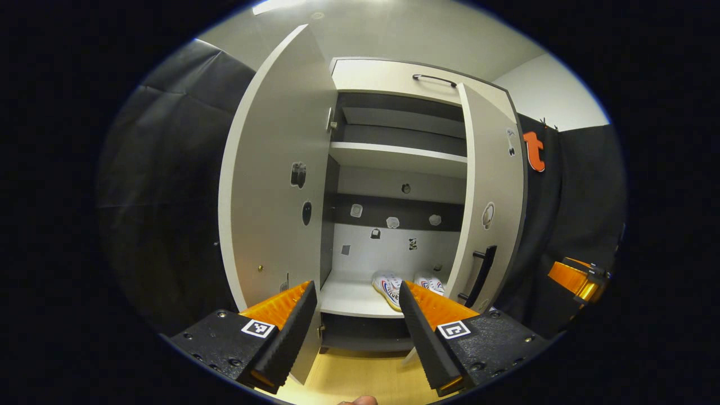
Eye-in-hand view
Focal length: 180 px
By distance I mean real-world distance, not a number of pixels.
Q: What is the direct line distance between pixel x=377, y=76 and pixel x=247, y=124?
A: Roughly 0.369 meters.
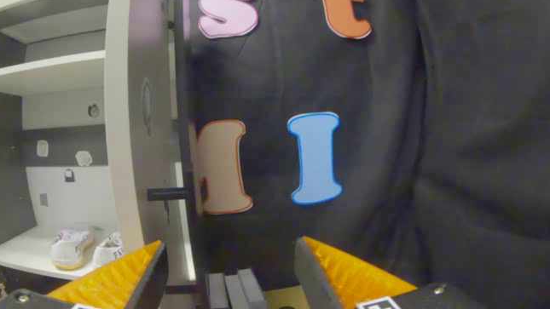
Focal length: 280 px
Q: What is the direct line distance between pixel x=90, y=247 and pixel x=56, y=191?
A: Roughly 0.239 meters.
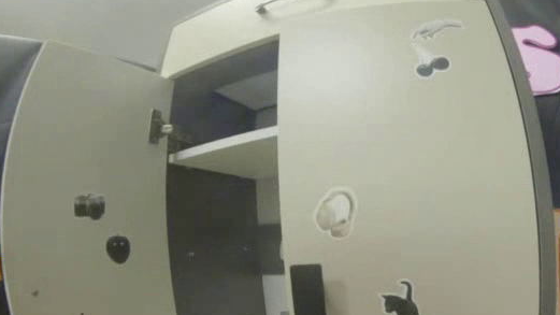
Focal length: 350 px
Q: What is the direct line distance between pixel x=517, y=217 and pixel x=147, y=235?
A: Roughly 0.475 meters.
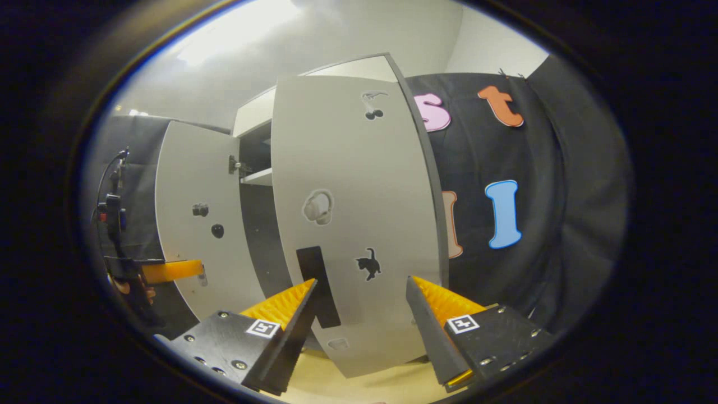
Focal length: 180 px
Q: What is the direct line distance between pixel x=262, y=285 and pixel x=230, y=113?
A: Roughly 0.952 meters.
